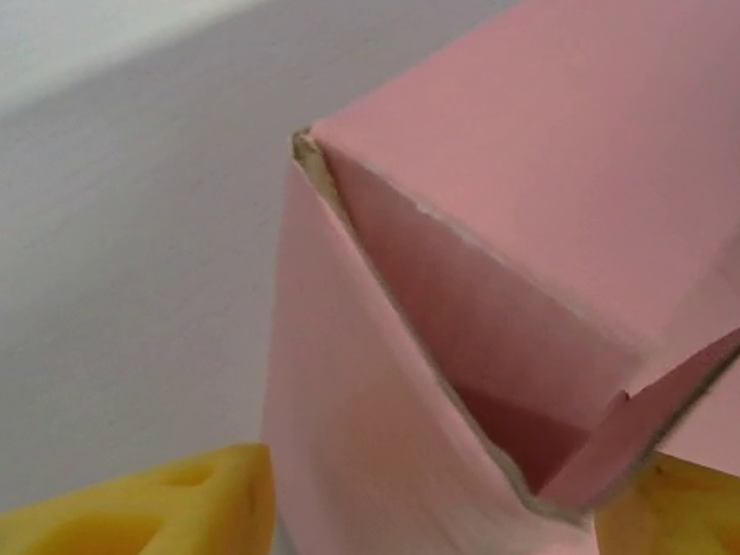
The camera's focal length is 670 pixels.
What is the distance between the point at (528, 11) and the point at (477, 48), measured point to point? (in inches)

0.4 inches

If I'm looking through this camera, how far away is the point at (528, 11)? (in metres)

0.078 metres

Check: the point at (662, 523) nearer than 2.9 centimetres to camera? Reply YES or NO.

NO

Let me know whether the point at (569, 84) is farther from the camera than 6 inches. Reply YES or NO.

NO

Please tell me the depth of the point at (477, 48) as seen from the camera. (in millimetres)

74 millimetres

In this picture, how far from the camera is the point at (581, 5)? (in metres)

0.080 metres

